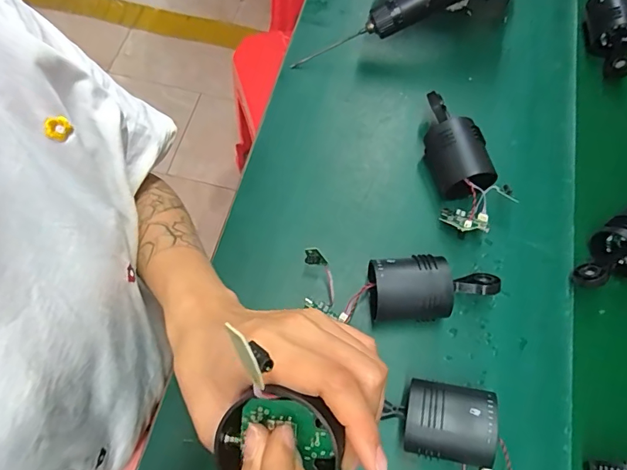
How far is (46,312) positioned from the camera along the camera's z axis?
25.1 cm

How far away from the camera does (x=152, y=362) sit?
1.202ft

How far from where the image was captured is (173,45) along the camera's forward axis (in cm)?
157.3

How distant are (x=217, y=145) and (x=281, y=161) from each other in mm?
923

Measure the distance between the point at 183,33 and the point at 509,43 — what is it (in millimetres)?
1332

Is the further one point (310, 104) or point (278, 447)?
point (310, 104)

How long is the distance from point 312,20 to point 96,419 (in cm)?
47.6

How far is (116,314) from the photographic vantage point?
0.300 m

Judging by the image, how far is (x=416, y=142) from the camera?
49.5 cm

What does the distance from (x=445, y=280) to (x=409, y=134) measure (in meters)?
0.194

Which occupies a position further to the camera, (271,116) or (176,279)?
(271,116)

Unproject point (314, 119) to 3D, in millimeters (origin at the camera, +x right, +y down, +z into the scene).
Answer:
(2, -129, 496)

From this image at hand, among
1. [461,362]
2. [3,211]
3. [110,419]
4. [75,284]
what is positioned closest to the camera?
[3,211]

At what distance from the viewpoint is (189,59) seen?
1556 millimetres

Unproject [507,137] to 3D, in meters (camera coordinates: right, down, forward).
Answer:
(0.222, -0.112, 0.496)

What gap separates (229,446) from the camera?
8.15 inches

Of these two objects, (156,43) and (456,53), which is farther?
(156,43)

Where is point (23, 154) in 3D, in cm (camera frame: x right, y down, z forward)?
(-14.8, -4.2, 23.8)

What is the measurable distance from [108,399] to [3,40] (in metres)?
0.228

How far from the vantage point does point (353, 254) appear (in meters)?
0.435

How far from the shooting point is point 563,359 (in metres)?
0.398

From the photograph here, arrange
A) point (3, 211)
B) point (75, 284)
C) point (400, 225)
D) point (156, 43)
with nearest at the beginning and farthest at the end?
point (3, 211) → point (75, 284) → point (400, 225) → point (156, 43)
